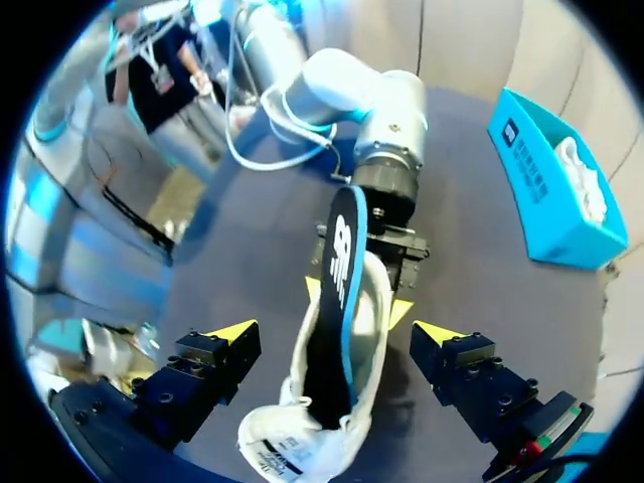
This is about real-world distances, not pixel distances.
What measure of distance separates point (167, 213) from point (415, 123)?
206.5cm

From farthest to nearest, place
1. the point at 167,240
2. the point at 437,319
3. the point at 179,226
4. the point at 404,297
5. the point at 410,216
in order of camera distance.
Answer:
the point at 179,226, the point at 167,240, the point at 437,319, the point at 404,297, the point at 410,216

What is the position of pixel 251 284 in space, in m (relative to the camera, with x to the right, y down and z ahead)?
(-0.126, 0.054, 0.293)

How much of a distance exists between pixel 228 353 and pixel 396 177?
0.17 meters

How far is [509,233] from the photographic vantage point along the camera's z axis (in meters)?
0.27

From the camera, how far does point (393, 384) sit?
217mm

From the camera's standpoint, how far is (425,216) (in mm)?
303

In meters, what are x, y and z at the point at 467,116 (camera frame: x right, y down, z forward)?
(0.356, -0.357, 0.409)

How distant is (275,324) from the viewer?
0.875 feet

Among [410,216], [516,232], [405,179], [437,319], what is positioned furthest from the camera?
[516,232]

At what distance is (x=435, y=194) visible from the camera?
317 millimetres

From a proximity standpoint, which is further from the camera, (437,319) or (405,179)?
(437,319)

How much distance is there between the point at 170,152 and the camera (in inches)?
30.15

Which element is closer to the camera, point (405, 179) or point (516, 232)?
point (405, 179)

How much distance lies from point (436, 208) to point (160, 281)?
2.618 ft

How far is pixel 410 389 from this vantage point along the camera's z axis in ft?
0.69

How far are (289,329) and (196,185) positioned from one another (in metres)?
1.87

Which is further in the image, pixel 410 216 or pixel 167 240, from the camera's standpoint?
pixel 167 240

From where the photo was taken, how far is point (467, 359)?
6.3cm

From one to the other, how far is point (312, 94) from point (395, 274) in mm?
245

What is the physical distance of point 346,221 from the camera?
0.14 meters

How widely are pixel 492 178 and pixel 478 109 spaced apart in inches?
12.78

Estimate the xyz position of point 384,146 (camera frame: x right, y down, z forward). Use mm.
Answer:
(57, -119, 224)
